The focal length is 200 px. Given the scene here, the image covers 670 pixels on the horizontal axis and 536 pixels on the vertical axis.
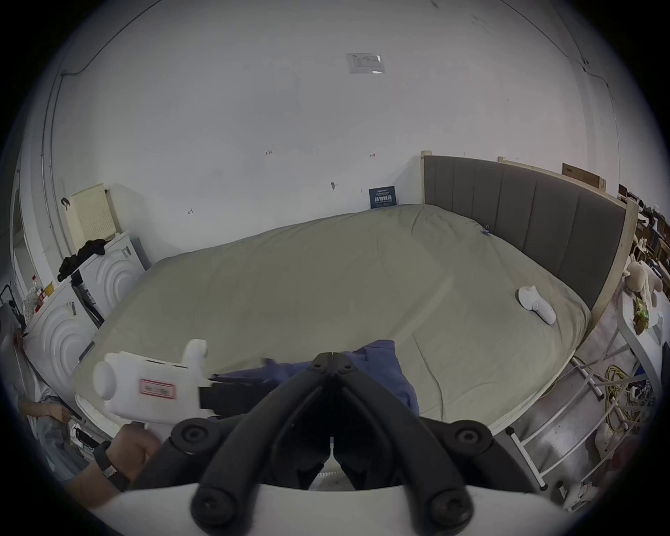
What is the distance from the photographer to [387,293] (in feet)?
1.642

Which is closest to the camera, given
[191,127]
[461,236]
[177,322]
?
[177,322]

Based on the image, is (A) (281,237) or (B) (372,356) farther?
(A) (281,237)

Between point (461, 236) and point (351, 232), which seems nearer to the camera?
point (461, 236)

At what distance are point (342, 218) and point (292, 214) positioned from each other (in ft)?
1.101

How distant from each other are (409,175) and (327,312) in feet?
3.672

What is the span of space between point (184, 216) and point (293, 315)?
1212 mm

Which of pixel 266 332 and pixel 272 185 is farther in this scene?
pixel 272 185

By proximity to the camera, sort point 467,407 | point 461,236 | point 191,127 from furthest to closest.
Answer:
point 191,127
point 461,236
point 467,407

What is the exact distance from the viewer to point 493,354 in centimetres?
28.8

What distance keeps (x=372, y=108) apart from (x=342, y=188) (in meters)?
0.555

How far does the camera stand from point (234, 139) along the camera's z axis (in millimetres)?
916

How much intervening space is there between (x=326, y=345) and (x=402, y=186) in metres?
1.167

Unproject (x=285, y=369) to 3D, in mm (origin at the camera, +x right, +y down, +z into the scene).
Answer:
(-88, 177, 314)

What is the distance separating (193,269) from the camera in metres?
0.858

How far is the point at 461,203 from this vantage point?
2.571ft

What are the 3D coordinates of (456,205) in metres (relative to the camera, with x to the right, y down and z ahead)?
(0.596, -0.308, 0.827)

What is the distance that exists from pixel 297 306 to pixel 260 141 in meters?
1.010

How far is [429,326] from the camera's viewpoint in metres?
0.387

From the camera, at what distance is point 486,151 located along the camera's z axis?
1.085m

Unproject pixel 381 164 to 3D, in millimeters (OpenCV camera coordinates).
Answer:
(289, -650, 1117)

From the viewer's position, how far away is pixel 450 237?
0.674m

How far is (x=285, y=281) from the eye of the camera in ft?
2.041
